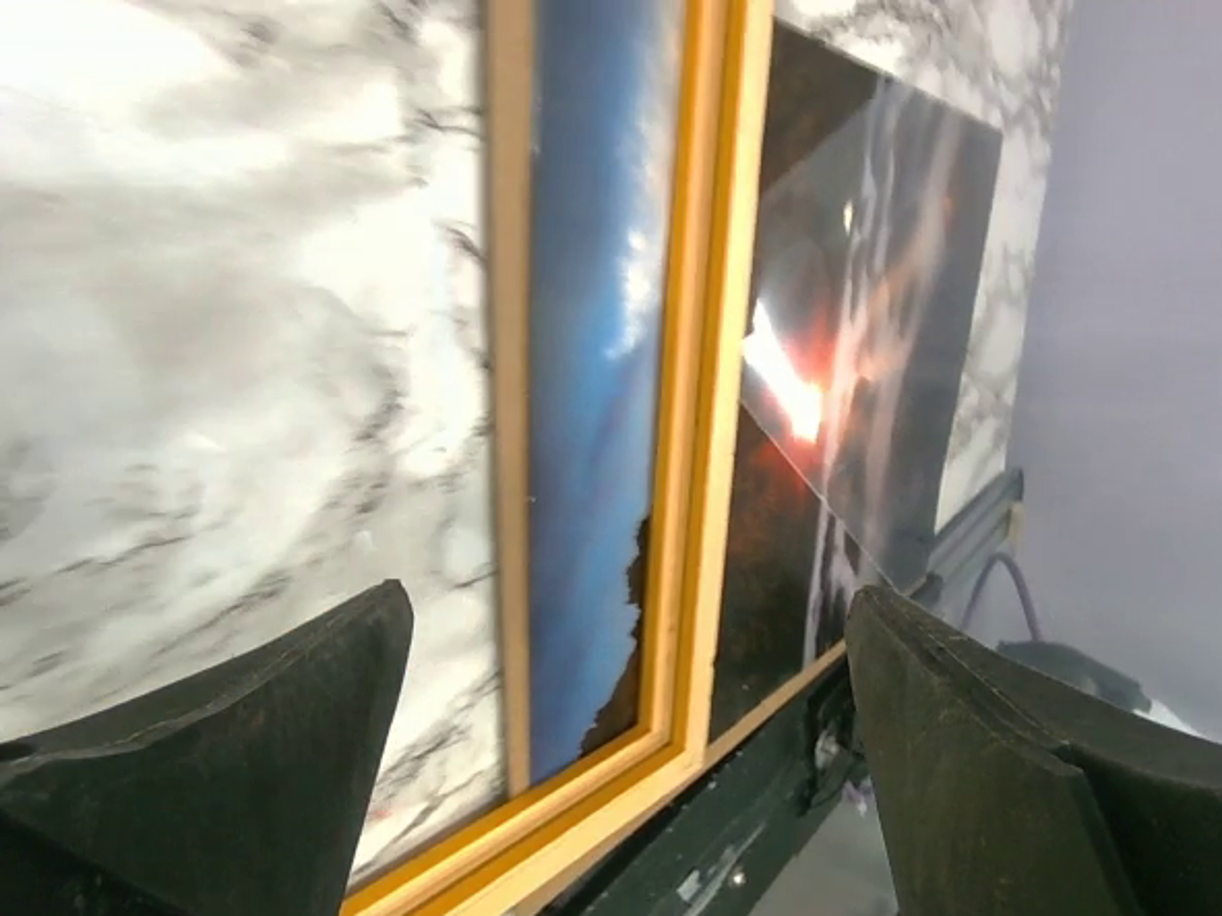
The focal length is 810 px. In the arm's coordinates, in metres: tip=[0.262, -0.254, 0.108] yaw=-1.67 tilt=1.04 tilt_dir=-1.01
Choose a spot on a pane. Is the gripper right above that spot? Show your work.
Pane: pixel (608, 52)
Spot straight below the gripper: (345, 514)
Gap right in the picture ~ 0.094 m
Gap up in the picture ~ 0.116 m
Picture right, in the arm's axes = (cos(yaw), sin(yaw)) = (cos(-1.67), sin(-1.67)) = (-0.099, -0.995)
Picture up, in the arm's axes = (-sin(yaw), cos(yaw)) = (0.995, -0.099)
Move = gap right * picture right + gap up * picture up = 0.094 * (-0.099, -0.995) + 0.116 * (0.995, -0.099) = (0.106, -0.105) m
New position = tip + move = (0.262, -0.254) + (0.106, -0.105) = (0.368, -0.359) m
Distance to move = sqrt(0.106**2 + (-0.105)**2) = 0.149 m
Lined up (within 0.02 m)? 0.149 >= 0.02, so no
